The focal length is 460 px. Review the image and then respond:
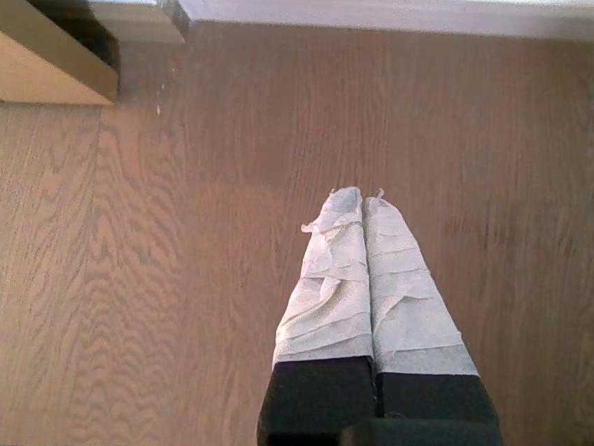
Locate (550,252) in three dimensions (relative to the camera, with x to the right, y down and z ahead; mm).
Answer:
(336, 40, 589)

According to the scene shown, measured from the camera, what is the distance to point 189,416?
2.007ft

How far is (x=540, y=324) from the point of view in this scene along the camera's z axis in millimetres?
584

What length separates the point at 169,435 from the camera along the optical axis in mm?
613

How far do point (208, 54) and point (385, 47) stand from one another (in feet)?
0.797

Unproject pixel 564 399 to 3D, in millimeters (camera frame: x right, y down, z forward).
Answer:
(350, 231, 577)

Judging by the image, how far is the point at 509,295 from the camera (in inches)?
23.19

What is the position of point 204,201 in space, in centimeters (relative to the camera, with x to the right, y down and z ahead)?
(-12.4, -2.9, 62.2)

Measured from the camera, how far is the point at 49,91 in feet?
1.841

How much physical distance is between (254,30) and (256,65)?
0.049 meters

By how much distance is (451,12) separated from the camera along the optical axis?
1.879 feet

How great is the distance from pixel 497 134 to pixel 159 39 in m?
0.475

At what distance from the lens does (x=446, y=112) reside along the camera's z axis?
60.8 centimetres

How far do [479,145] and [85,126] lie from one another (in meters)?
0.537

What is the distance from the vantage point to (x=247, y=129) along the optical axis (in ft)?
2.043

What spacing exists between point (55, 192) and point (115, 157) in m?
0.096

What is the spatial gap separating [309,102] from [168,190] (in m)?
0.226

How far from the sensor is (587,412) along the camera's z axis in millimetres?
574
